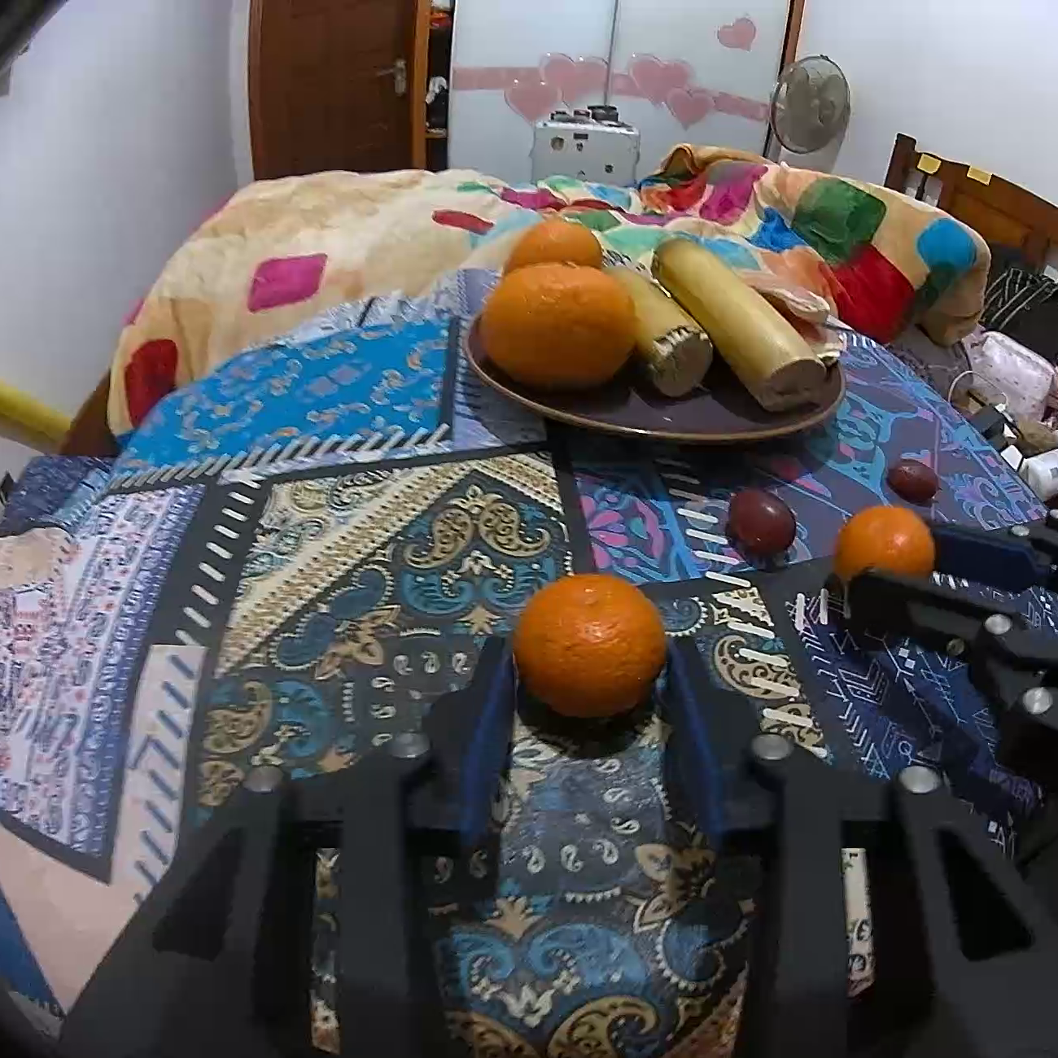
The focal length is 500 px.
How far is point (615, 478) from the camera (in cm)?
19.1
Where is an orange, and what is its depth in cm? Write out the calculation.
Position in the image: (588, 637)
Opposite edges: (522, 613), (655, 677)
Apparent size = sqrt((655 - 522)**2 + (677 - 613)**2) = 148 px
Physical size ~ 3.4 cm
Distance = focal length * physical size / apparent size = 500 * 3.4 / 148 = 11.5 cm
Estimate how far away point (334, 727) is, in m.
0.114
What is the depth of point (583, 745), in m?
0.118
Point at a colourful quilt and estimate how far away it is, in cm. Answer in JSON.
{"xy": [295, 247], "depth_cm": 44.6}
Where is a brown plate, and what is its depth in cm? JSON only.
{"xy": [719, 413], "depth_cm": 21.5}
